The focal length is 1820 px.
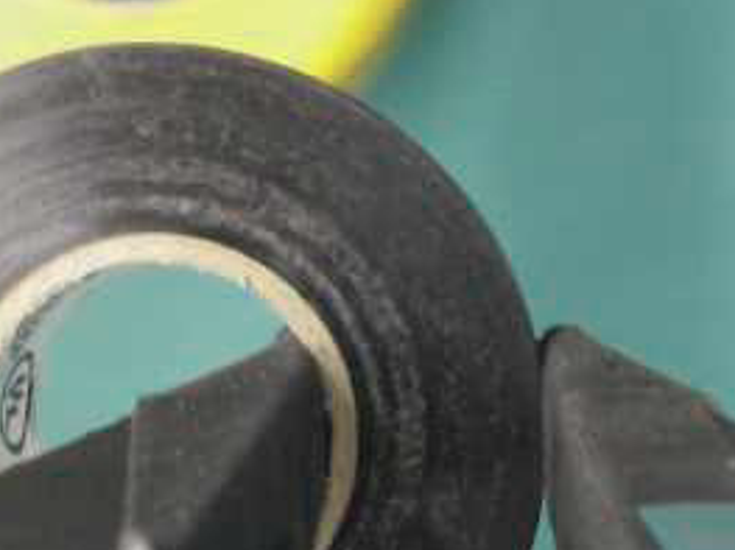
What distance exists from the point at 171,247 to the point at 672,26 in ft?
0.434

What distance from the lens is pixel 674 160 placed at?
0.877 ft

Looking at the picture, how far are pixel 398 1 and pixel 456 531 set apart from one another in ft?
0.404

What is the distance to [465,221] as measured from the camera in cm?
16.1

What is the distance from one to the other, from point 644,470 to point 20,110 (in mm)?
75

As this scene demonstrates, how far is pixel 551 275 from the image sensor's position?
0.265 m

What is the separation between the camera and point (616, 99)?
0.885 feet

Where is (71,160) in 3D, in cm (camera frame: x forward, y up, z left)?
(16.2, 1.0, 2.6)

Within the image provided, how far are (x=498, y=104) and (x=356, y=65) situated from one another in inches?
0.93

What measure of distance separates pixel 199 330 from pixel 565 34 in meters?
0.070

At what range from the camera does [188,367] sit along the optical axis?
26.6 centimetres

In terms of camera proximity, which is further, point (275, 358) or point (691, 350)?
point (691, 350)

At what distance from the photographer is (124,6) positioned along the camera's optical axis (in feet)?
0.839

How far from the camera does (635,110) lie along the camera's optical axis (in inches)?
10.60

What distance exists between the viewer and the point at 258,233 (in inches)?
6.30

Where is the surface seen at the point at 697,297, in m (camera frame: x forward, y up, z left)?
(0.263, -0.003, -0.048)

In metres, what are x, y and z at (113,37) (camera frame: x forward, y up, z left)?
(0.254, 0.033, 0.035)

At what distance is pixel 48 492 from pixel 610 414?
3.9cm

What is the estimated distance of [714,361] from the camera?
10.30 inches
